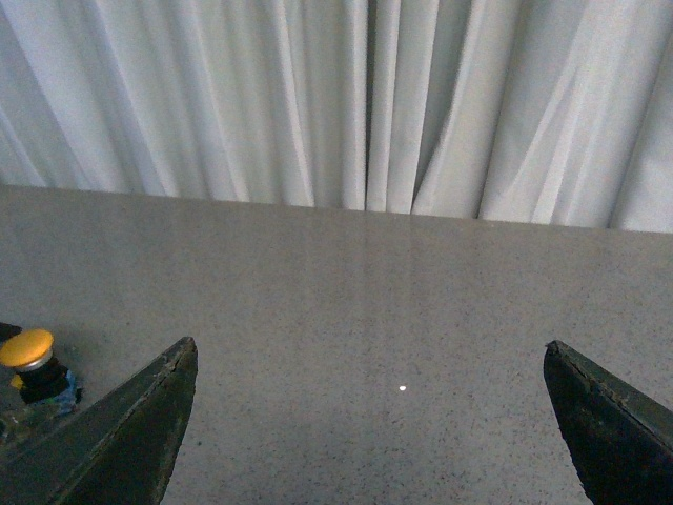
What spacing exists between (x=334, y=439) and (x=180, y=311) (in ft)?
0.799

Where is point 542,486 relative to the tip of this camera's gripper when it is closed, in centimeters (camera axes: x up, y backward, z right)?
(-14.3, -19.9, 14.0)

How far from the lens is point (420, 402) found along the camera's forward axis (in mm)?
365

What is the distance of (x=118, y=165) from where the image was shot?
0.773 m

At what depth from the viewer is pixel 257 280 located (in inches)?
20.84

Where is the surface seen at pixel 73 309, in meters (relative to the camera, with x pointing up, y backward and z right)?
(-0.061, -0.486, -0.309)

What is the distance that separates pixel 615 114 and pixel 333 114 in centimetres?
37.4

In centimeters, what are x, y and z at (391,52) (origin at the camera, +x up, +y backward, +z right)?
(25.8, -52.4, 6.9)

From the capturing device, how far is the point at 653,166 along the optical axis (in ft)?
1.762

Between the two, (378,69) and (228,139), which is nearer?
(378,69)

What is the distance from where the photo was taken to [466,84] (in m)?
0.533

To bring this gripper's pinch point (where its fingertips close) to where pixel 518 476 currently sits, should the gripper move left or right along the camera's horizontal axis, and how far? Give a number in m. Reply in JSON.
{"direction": "right", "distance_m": 0.127}

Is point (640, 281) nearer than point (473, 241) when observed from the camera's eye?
Yes

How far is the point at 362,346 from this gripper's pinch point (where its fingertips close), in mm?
332

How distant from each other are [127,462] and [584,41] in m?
0.566

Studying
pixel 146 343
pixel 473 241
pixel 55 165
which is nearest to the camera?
pixel 146 343

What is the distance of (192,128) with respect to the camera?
0.687 metres

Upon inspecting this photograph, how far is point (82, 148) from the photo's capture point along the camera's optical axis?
2.410 ft

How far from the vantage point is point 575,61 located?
1.544 feet

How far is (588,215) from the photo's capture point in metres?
0.618

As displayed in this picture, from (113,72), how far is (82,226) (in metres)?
0.246

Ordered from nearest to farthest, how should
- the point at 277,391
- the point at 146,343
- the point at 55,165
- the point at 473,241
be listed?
the point at 277,391
the point at 146,343
the point at 473,241
the point at 55,165

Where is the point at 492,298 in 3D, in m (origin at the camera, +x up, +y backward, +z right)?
(-0.047, -0.484, 0.181)

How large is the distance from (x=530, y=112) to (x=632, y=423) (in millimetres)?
532

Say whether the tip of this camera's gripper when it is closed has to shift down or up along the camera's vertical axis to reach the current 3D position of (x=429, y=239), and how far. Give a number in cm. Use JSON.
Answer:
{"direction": "up", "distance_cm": 4.9}

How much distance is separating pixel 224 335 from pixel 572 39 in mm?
498

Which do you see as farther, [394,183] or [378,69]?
[394,183]
